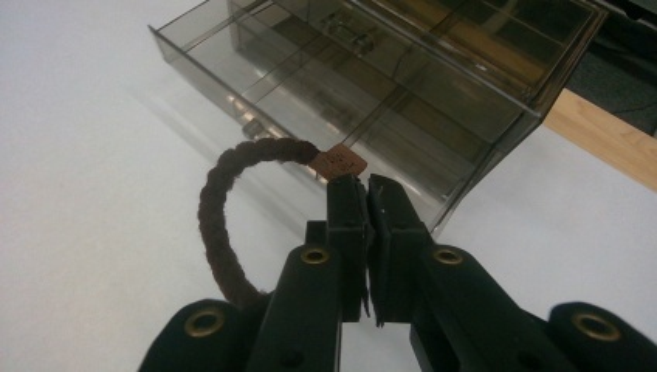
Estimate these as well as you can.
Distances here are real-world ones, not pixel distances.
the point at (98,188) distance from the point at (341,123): 7.2 inches
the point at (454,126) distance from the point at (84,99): 10.8 inches
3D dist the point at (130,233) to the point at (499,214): 10.3 inches
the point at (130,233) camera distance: 8.5 inches
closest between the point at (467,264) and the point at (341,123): The point at (467,264)
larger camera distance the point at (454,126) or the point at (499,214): The point at (499,214)
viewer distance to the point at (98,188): 9.0 inches
